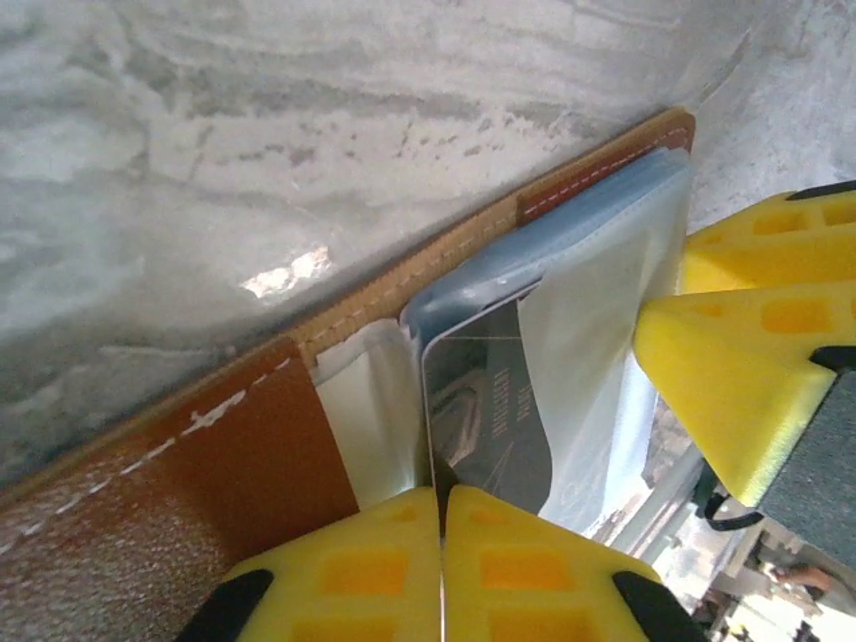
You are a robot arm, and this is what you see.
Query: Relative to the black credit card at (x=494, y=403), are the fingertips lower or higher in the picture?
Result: Lower
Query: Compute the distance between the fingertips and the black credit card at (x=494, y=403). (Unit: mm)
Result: Roughly 23 millimeters
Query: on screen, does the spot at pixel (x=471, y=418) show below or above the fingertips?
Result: Above
